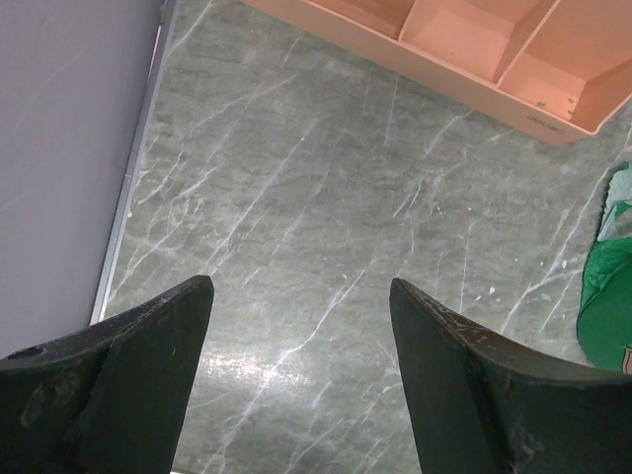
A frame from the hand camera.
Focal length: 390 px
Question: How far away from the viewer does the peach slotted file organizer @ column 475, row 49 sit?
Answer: about 298 millimeters

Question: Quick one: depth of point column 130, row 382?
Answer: about 89 millimeters

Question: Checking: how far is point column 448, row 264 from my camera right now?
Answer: about 327 millimeters

